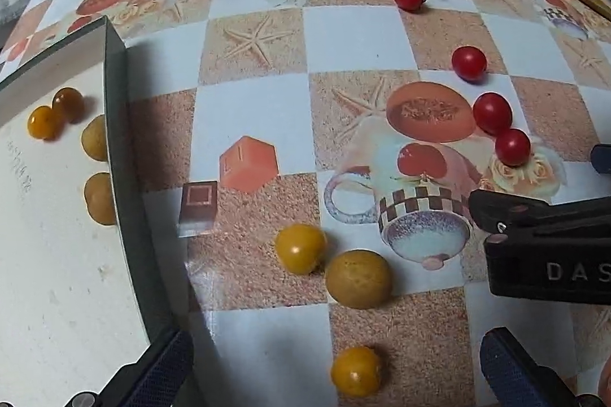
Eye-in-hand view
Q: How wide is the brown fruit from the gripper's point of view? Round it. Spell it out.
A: three centimetres
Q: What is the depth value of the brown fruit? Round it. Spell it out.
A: fourteen centimetres
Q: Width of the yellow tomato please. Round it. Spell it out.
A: two centimetres
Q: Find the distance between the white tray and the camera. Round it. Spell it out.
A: fourteen centimetres
